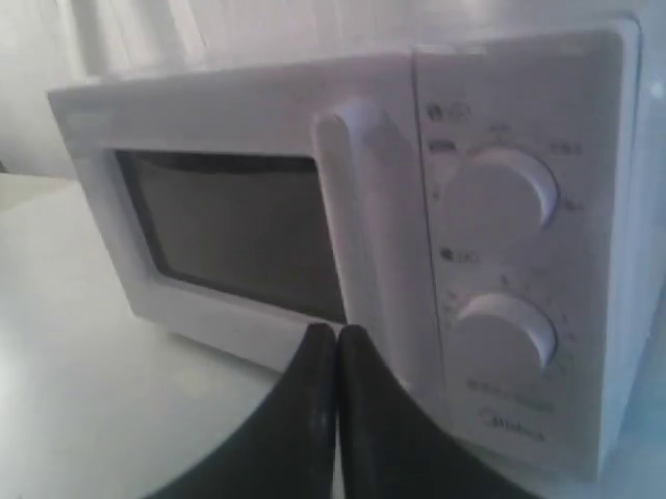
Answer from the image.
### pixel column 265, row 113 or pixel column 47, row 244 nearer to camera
pixel column 265, row 113

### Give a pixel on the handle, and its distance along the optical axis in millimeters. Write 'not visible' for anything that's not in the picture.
column 356, row 199, 249 millimeters

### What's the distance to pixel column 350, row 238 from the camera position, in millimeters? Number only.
262

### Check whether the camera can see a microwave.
yes

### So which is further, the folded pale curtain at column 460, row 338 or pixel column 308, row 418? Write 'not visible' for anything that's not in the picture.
not visible

